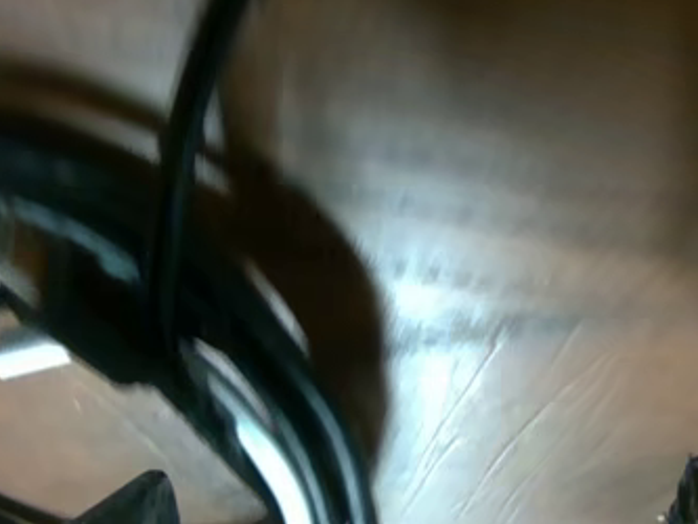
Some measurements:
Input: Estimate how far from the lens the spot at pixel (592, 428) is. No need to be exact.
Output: 13 centimeters.
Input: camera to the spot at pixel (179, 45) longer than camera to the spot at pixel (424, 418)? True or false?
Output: False.
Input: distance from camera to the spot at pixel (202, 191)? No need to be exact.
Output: 12 centimeters.
